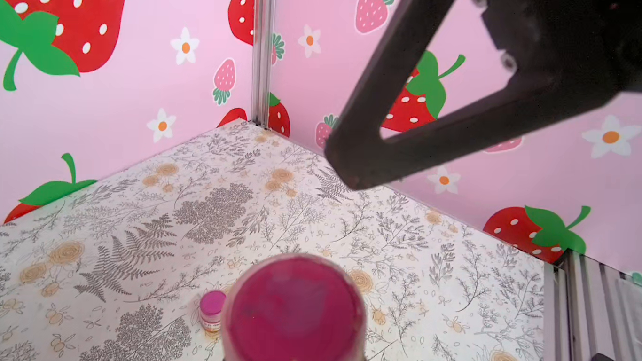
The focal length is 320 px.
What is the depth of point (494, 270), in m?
0.49
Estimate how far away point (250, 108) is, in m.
0.81
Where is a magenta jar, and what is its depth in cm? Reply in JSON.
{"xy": [295, 310], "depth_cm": 6.7}
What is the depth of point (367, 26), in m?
0.58
